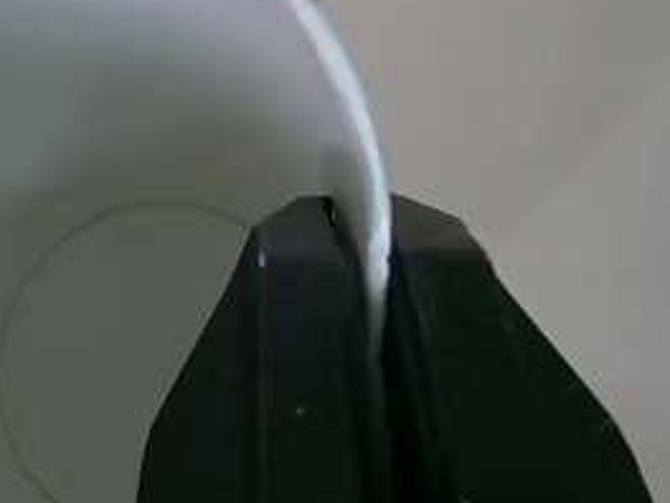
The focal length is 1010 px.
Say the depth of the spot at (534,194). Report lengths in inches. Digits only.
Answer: 6.8
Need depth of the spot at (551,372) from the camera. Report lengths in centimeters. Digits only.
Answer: 6.9
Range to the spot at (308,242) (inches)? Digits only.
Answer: 3.1
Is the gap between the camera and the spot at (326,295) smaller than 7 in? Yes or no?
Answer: Yes.
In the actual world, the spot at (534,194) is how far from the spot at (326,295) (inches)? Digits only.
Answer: 4.2
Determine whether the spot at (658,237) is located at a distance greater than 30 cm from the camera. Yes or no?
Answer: No.
